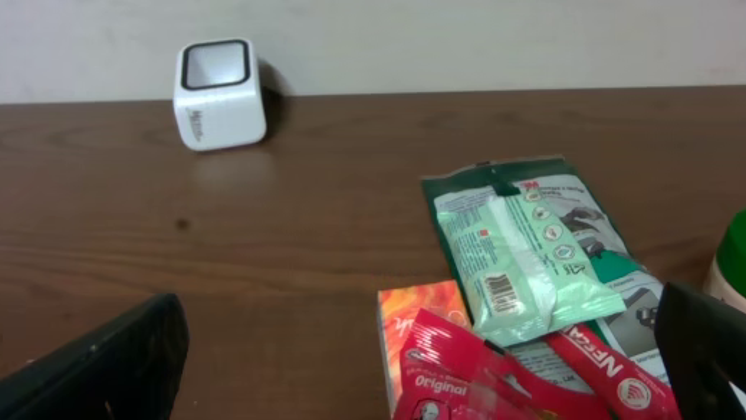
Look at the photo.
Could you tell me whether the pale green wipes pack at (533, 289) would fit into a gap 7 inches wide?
Yep.

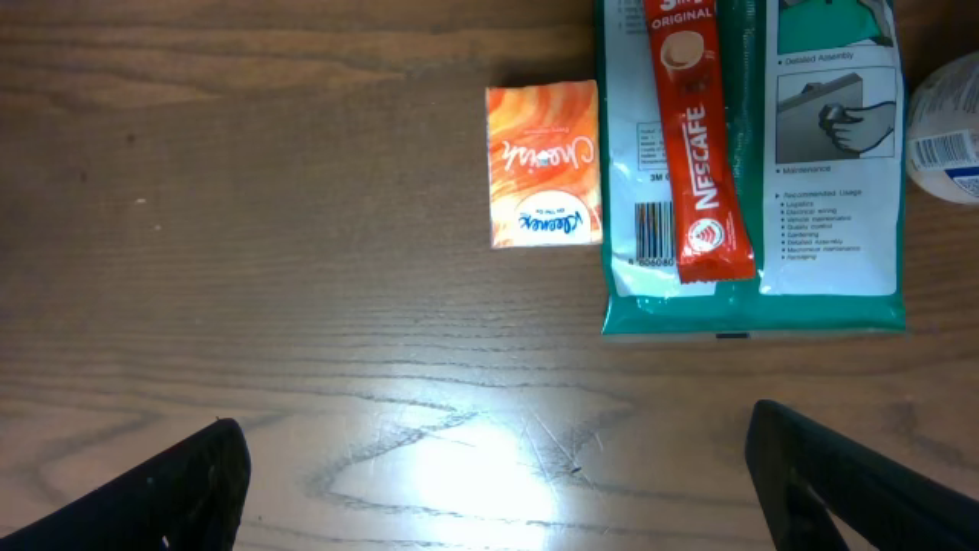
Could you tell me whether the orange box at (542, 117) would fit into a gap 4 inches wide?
Yep.

